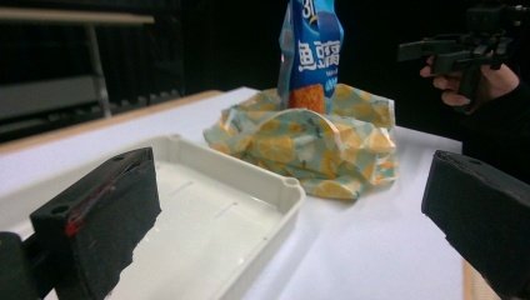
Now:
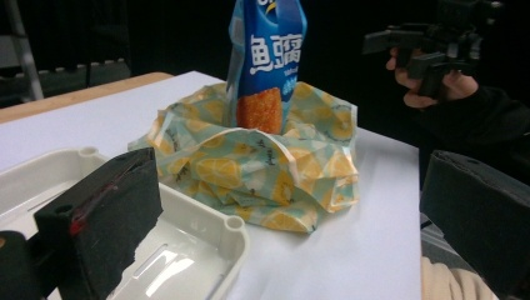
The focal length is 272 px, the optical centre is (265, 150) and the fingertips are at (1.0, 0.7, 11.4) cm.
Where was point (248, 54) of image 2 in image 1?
[297, 55]
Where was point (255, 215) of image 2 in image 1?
[306, 185]
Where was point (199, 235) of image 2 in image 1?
[261, 197]
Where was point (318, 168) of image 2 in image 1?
[359, 140]
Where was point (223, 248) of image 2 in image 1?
[281, 205]
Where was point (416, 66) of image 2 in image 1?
[442, 62]
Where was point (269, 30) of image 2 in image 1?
[312, 37]
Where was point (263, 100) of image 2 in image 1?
[309, 94]
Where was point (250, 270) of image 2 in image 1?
[305, 223]
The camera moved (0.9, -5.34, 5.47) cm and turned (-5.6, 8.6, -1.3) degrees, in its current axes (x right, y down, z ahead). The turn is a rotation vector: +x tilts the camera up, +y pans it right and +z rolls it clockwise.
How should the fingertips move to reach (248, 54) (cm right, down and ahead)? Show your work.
Same point in image 1: (297, 55)
Lens distortion: small
Without the rotation = (297, 55) rotated by (5.6, -8.6, 1.3) degrees = (259, 25)
Parallax in y = 25 - 54 = -29 px
Pixels from centre = 25 - 150 = -125 px
Depth = (focal length · move down - pixels from centre · move ahead) / parallax = (272 · (-5.34) - (-125) · 5.47) / (-29) = (-1452.48 - (-683.75)) / (-29) = -768.73 / (-29) = 26.5 cm
Right of the camera = (x - centre x) · depth / focal length = (248 - 265) · 26.5 / 272 = -1.7 cm
Down from the camera = (y - centre y) · depth / focal length = (54 - 150) · 26.5 / 272 = -9.4 cm
Offset = (right, down, depth) - fingertips = (-1.7, -9.4, 26.5) - (1.0, 0.7, 11.4) = (-2.7, -10.1, 15.1) cm
If I closed now, would that point be between the fingertips? no
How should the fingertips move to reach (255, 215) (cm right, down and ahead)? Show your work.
Same point in image 1: (306, 185)
Lens distortion: small
Without the rotation = (306, 185) rotated by (5.6, -8.6, 1.3) degrees = (264, 158)
Parallax in y = 158 - 215 = -57 px
Pixels from centre = 158 - 150 = 8 px
Depth = (focal length · move down - pixels from centre · move ahead) / parallax = (272 · (-5.34) - 8 · 5.47) / (-57) = (-1452.48 - 43.76) / (-57) = -1496.24 / (-57) = 26.2 cm
Right of the camera = (x - centre x) · depth / focal length = (255 - 265) · 26.2 / 272 = -1.0 cm
Down from the camera = (y - centre y) · depth / focal length = (215 - 150) · 26.2 / 272 = 6.3 cm
Offset = (right, down, depth) - fingertips = (-1.0, 6.3, 26.2) - (1.0, 0.7, 11.4) = (-2.0, 5.6, 14.8) cm
If I closed now, would that point be between the fingertips? no
